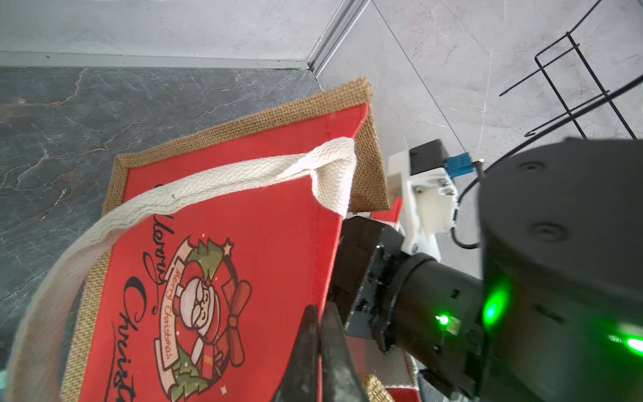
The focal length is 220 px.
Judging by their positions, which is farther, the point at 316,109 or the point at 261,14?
the point at 261,14

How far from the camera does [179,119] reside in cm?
33.4

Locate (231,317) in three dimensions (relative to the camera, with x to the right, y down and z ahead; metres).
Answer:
(-0.049, 0.064, 0.123)

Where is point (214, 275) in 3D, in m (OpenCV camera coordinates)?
(-0.065, 0.047, 0.137)

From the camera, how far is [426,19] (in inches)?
16.80

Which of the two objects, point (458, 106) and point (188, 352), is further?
point (458, 106)

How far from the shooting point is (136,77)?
320mm

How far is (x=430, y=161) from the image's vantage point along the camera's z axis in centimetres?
16.6

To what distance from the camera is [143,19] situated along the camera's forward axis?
12.35 inches

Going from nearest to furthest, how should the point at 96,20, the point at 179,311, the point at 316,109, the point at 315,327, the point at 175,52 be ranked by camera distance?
1. the point at 315,327
2. the point at 316,109
3. the point at 179,311
4. the point at 96,20
5. the point at 175,52

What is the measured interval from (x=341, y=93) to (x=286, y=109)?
3.3 cm

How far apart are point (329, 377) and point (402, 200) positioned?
12.2 cm

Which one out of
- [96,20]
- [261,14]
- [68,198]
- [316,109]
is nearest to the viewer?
[316,109]

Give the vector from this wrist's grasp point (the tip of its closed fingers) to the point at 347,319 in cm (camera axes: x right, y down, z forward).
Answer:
(1.4, 1.4, 2.6)

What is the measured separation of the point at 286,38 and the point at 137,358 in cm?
54.7

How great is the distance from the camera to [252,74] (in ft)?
1.485

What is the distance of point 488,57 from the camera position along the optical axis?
15.34 inches

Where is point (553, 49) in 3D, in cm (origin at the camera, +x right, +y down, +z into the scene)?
(35.4, -20.3, 34.1)

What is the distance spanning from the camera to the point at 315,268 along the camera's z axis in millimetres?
99

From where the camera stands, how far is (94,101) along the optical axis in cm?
28.0

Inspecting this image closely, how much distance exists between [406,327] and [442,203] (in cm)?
8.4

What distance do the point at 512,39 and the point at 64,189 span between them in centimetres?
63.9

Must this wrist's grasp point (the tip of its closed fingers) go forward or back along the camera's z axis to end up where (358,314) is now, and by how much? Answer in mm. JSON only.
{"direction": "forward", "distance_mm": 29}

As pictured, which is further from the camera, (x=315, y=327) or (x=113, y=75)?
(x=113, y=75)

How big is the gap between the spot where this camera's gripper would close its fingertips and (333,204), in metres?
0.046

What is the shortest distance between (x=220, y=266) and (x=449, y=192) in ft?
0.526

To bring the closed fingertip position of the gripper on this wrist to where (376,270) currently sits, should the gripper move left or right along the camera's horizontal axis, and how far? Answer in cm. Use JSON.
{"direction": "right", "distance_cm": 3.2}
